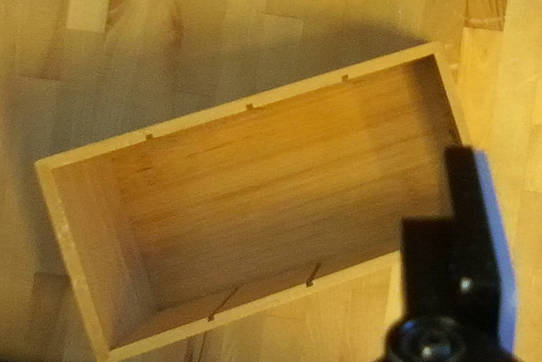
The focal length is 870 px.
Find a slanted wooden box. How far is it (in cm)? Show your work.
Position in the image: (230, 207)
Endpoints: (66, 264), (462, 142)
Size in pixels = sqrt((462 - 66)^2 + (264 - 142)^2) = 414 px
Physical size: about 27.0 cm
Distance from the camera = focal length * physical size / size in pixels = 870 * 27.0 / 414 = 56.7 cm
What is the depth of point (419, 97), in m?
0.608
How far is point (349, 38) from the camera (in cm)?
62.0
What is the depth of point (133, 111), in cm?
62.5
